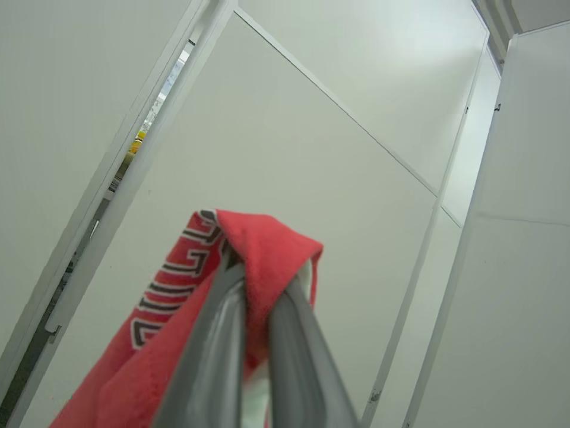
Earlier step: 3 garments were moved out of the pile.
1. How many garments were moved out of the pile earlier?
3 garments
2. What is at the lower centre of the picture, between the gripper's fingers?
A piece of red cloth
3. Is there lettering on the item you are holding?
Yes, there is.
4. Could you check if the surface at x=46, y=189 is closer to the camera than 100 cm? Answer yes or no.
Yes
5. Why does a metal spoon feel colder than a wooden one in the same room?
Metal conducts heat away from your hand faster than wood does.
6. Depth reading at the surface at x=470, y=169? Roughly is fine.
About 127 cm from the camera.
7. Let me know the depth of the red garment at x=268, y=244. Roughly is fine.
It's about 8 cm away.
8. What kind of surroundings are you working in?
You are in a space enclosed by tall, pale panels with narrow gaps between some of them.
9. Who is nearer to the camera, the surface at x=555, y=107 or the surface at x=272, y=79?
Closer: the surface at x=272, y=79
